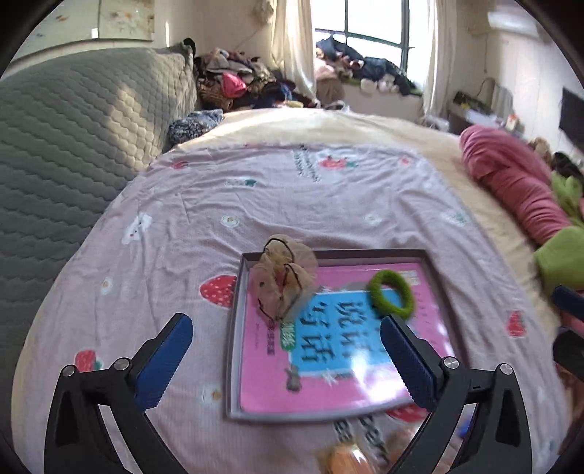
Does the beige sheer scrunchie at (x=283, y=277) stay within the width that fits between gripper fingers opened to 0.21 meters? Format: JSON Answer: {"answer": true}
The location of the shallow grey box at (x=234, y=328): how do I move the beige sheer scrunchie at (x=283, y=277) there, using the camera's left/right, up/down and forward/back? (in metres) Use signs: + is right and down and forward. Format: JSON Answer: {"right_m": -0.059, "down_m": 0.060, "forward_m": -0.024}
